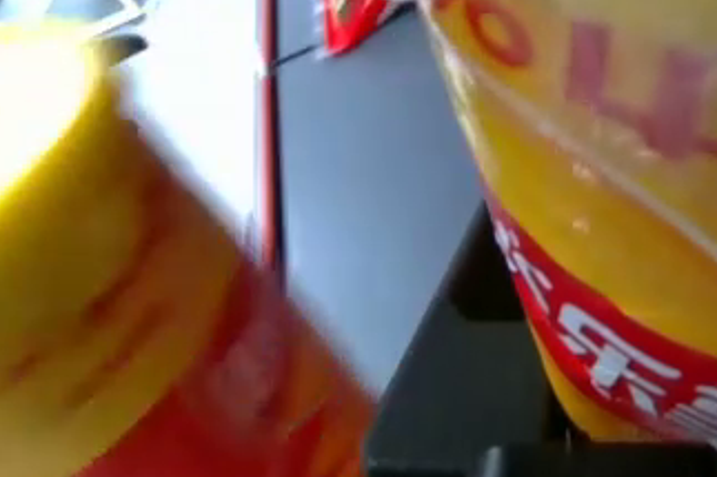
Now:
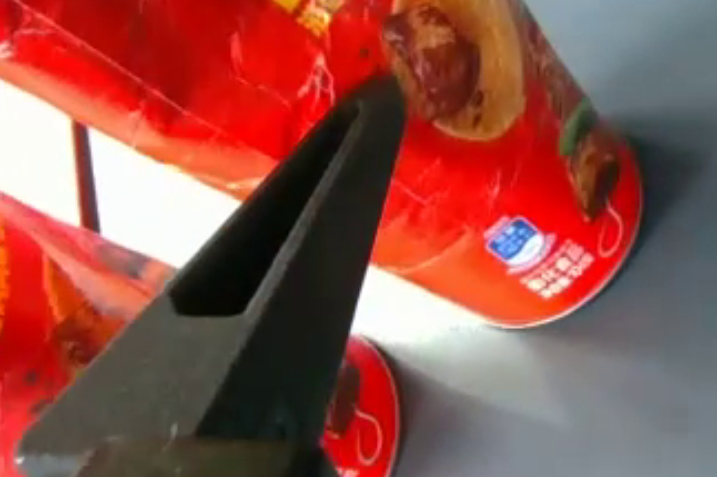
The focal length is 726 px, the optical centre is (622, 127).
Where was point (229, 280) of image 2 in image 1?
on the gripper
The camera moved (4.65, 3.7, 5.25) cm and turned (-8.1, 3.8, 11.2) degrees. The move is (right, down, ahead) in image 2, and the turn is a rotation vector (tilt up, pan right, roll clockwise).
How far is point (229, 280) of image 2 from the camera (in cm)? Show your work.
Same point in image 1: it moves with the camera, so can't triangulate
Depth ≈ 8.3 cm
